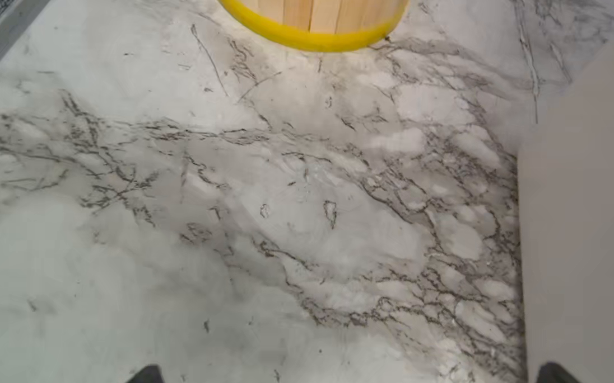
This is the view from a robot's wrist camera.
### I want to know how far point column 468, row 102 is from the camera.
~26.7 centimeters

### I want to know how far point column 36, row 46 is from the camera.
~24.5 centimeters

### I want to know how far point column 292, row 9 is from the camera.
~24.3 centimeters

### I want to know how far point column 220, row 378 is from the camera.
~18.2 centimeters

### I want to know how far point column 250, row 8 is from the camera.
~25.7 centimeters

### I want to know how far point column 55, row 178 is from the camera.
~21.3 centimeters

